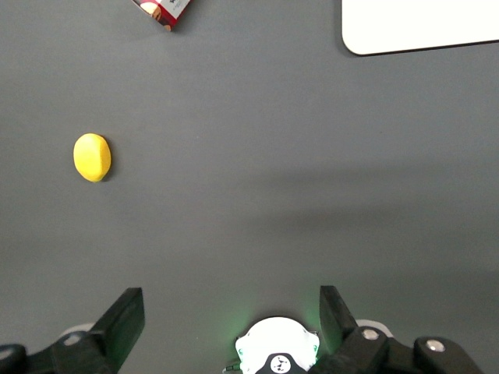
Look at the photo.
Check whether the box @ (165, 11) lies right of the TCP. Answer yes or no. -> No.
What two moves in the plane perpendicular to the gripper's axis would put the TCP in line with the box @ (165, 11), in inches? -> Left: 4.4 in, up: 10.4 in.
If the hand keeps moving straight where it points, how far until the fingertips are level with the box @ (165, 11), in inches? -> About 12.8 in.
